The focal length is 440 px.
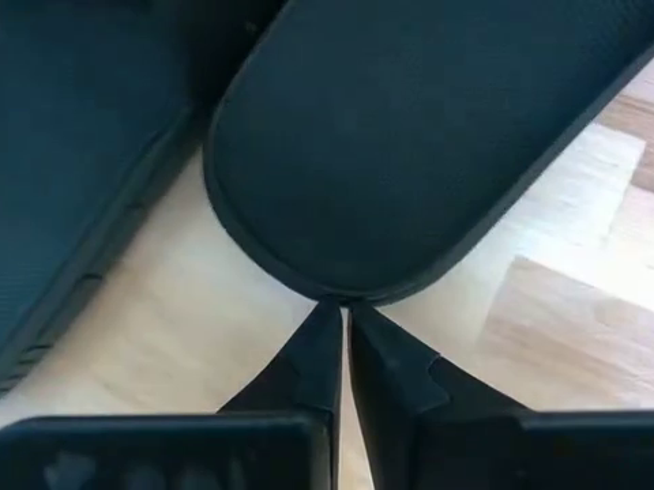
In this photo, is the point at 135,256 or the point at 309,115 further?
the point at 135,256

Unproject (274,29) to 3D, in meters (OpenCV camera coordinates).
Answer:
(-0.013, -0.053, 0.107)

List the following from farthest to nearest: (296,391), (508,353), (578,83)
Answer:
1. (508,353)
2. (578,83)
3. (296,391)

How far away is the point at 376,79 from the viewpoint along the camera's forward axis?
105mm

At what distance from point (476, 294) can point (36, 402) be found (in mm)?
144

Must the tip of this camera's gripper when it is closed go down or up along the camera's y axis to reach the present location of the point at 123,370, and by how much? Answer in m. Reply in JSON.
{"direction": "down", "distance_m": 0.022}

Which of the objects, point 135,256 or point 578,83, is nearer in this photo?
point 578,83

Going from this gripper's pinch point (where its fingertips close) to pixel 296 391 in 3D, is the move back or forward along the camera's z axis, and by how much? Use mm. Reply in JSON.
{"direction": "back", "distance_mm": 46}

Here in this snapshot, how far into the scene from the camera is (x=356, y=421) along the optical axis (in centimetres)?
12.9

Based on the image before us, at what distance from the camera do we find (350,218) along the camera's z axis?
0.339ft

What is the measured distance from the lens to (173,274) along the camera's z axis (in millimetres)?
141

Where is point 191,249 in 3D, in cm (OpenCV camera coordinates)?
(-4.3, 0.1, 14.1)

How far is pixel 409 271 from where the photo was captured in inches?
4.02

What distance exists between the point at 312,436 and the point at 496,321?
10.4 centimetres

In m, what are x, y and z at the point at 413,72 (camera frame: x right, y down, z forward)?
(0.020, -0.040, 0.104)

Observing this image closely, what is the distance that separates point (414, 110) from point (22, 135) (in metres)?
0.101

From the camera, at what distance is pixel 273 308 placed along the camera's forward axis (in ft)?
0.446

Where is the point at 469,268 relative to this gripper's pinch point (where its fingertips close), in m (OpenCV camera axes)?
(0.034, -0.012, 0.021)

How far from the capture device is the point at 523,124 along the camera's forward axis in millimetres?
102

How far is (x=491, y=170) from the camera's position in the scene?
102 millimetres

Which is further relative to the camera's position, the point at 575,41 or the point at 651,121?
the point at 651,121

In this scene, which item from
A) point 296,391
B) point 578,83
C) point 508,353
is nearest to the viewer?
point 296,391

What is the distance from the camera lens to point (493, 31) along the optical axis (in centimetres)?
10.3

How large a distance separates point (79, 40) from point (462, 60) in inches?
3.86

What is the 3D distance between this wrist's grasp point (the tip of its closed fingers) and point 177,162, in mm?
64

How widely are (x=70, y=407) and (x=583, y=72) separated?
0.173 m

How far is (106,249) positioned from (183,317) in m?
0.032
